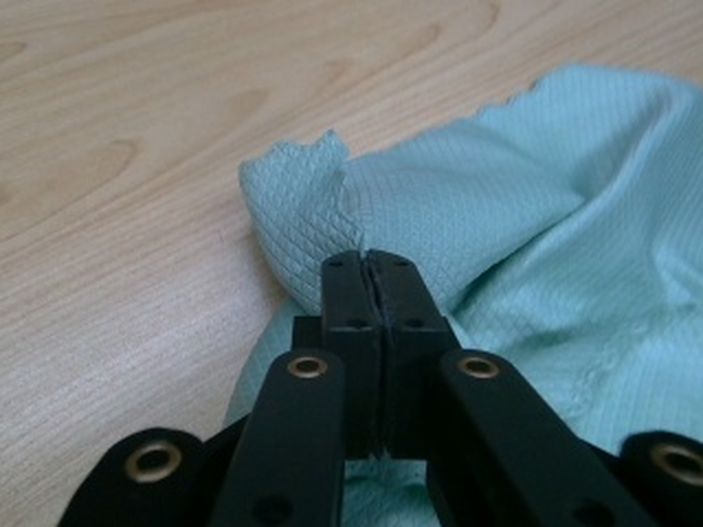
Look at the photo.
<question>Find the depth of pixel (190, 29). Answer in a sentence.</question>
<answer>I'd say 18.2 cm.</answer>
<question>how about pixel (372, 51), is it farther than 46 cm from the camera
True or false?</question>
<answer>False</answer>
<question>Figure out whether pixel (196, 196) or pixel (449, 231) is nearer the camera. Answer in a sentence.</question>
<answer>The nearer one is pixel (449, 231).</answer>
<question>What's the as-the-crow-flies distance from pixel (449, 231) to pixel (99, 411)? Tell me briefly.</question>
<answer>Straight line: 10.0 cm.</answer>
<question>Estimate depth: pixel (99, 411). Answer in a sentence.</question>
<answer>The camera is 11.7 cm from pixel (99, 411).</answer>
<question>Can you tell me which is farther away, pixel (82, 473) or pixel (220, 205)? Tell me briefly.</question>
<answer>Pixel (220, 205), by depth.</answer>
